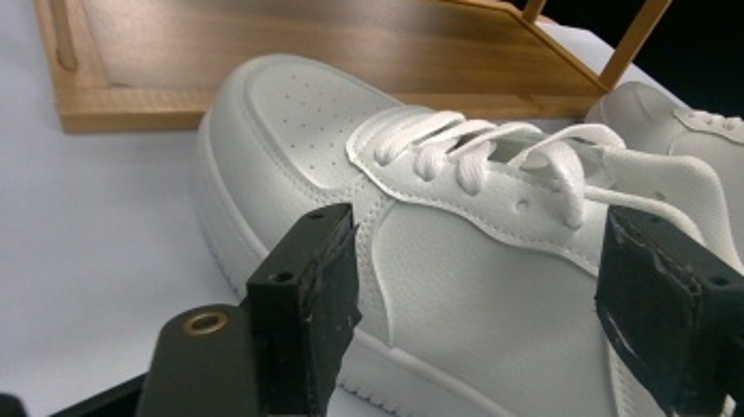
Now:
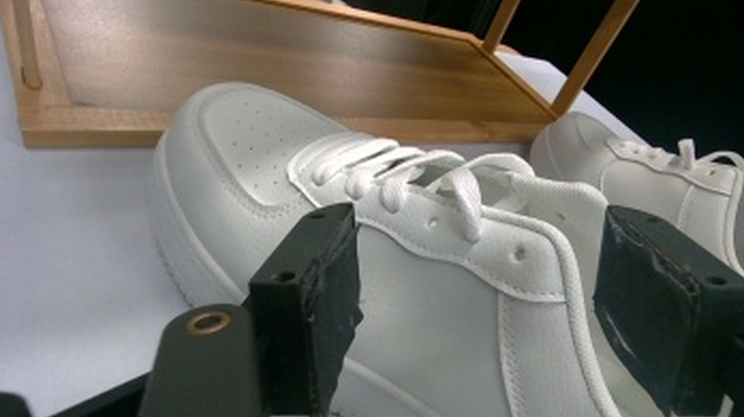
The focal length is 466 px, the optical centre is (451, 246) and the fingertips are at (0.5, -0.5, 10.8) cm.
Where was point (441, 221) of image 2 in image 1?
[532, 203]
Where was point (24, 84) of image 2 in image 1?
[60, 65]
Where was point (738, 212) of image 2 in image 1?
out of view
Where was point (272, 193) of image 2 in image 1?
[331, 175]
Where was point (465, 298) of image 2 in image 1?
[557, 288]
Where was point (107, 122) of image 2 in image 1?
[146, 104]
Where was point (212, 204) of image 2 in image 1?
[264, 188]
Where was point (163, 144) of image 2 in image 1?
[207, 124]
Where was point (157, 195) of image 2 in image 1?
[202, 180]
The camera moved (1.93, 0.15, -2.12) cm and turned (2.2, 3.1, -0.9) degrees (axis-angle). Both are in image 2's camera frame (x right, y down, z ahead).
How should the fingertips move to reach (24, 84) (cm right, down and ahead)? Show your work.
In image 1: (60, 65)
Lens distortion: small
With the camera's turn undone = (60, 65) rotated by (-2.2, -3.1, 0.9) degrees = (24, 71)
Shift in y = 71 - 84 = -13 px
Pixels from centre = 71 - 246 = -175 px
Depth = (focal length * move down - pixels from centre * move ahead) / shift = (466 * 0.15 - (-175) * (-2.12)) / (-13) = (69.9 - 371) / (-13) = -301.1 / (-13) = 23.2 cm
Right of the camera ~ -21.5 cm
Down from the camera ~ -8.1 cm
Offset = (right, down, depth) - fingertips = (-21.5, -8.1, 23.2) - (0.5, -0.5, 10.8) = (-22.0, -7.6, 12.4) cm
Between the fingers? no
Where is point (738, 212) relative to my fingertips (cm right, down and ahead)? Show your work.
In image 1: out of view, so can't triangulate
Depth ~ 28.4 cm
Right of the camera ~ 17.7 cm
Down from the camera ~ -2.1 cm
Offset = (right, down, depth) - fingertips = (17.7, -2.1, 28.4) - (0.5, -0.5, 10.8) = (17.2, -1.6, 17.6) cm
Between the fingers? no
